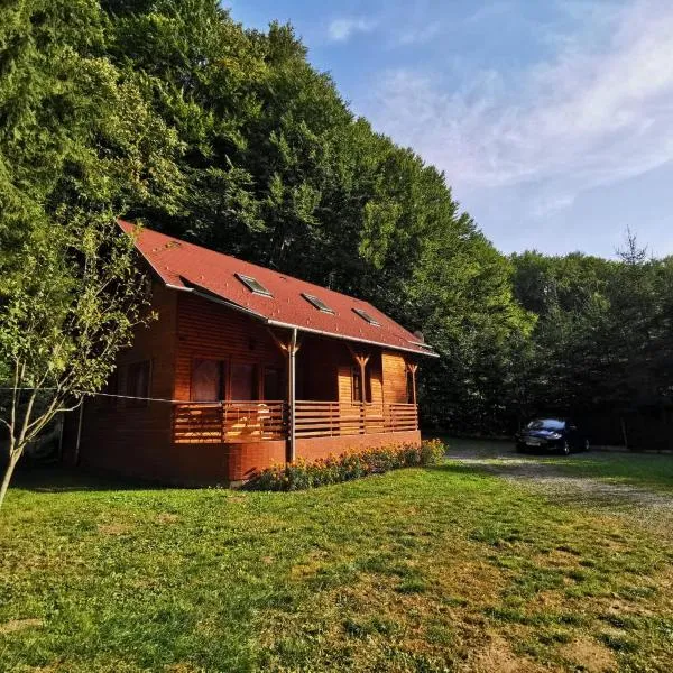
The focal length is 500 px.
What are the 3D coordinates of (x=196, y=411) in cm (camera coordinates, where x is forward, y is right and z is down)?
(1170, -327, 175)

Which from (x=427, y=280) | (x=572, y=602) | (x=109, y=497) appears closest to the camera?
(x=572, y=602)

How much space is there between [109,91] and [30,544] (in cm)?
1552

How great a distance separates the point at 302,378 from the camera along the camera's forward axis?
15969 millimetres

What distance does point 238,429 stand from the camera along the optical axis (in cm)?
1123

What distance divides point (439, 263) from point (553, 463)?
14448 mm

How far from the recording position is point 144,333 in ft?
42.6

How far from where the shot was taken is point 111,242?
964cm

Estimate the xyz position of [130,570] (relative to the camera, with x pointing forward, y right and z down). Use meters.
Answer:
(5.35, -2.21, 2.51)

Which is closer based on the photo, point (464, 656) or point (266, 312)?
point (464, 656)

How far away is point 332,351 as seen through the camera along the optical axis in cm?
1567

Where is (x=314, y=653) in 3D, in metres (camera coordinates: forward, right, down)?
(3.62, -0.16, 2.30)

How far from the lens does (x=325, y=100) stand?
26.1 m

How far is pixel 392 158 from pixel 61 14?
1991 centimetres

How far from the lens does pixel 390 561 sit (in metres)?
5.61

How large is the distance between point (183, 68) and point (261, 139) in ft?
15.7

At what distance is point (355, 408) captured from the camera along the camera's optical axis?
14227 mm

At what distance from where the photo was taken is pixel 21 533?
6746mm

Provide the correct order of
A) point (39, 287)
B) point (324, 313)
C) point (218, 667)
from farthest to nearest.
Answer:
point (324, 313), point (39, 287), point (218, 667)

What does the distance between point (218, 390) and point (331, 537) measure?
24.4ft

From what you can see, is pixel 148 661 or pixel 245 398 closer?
pixel 148 661

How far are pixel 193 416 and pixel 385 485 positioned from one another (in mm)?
4553

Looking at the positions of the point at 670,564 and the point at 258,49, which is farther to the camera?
the point at 258,49
